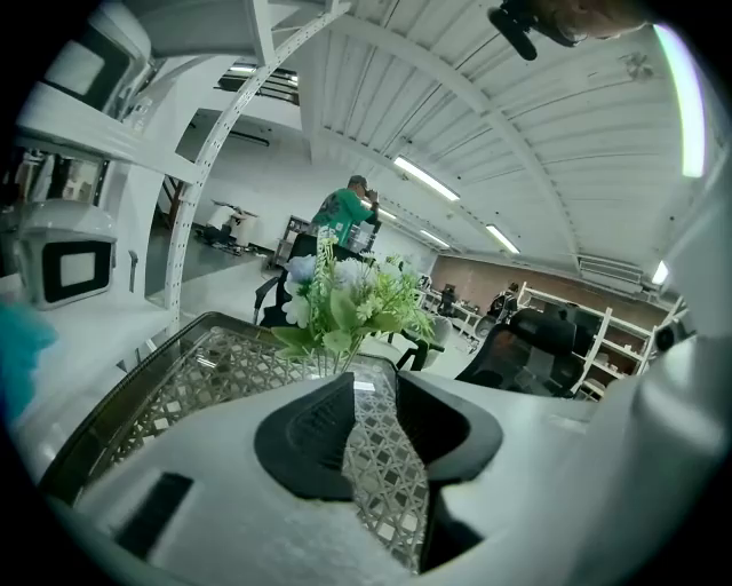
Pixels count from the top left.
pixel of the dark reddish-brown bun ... no dark reddish-brown bun visible
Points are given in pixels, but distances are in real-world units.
Distance (pixel 305,327, pixel 222,211) ... 11.5ft
distance pixel 475,220 to pixel 356,173 ... 10.1ft
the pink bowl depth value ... can't see any pink bowl
